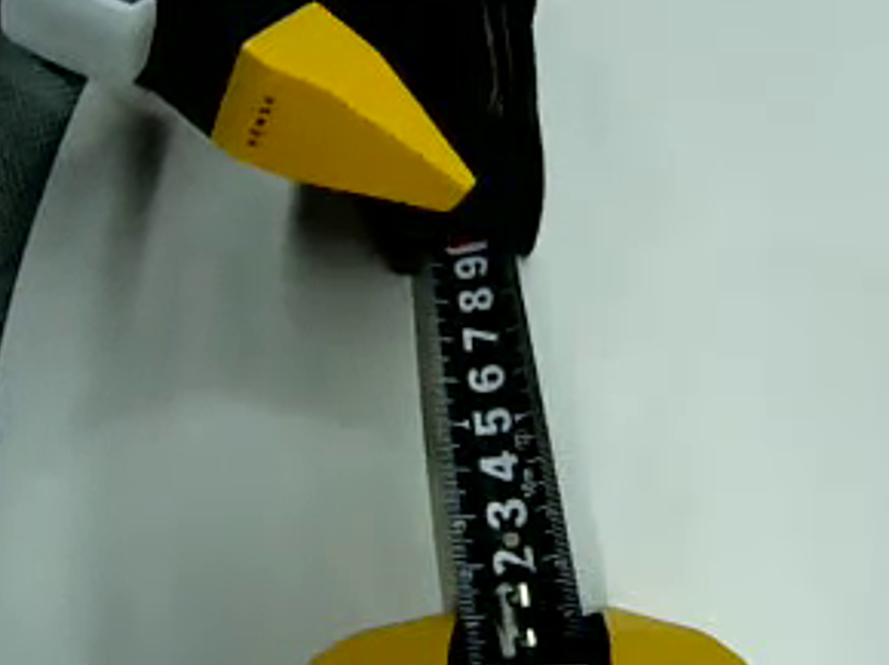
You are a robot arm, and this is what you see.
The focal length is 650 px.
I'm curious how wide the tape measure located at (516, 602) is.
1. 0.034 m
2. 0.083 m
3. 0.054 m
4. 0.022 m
4.
